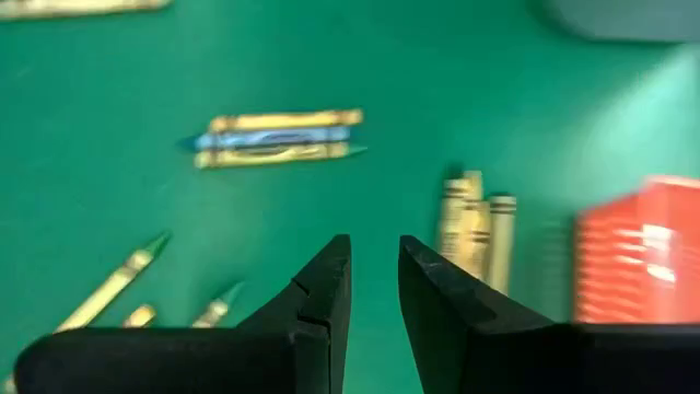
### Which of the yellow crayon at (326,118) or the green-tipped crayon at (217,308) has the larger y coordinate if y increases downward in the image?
the green-tipped crayon

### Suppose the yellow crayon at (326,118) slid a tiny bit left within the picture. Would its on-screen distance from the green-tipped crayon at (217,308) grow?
no

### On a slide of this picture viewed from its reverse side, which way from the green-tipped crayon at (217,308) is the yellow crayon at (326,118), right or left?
left

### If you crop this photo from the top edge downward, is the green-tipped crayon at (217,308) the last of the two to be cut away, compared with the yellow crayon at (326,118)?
yes

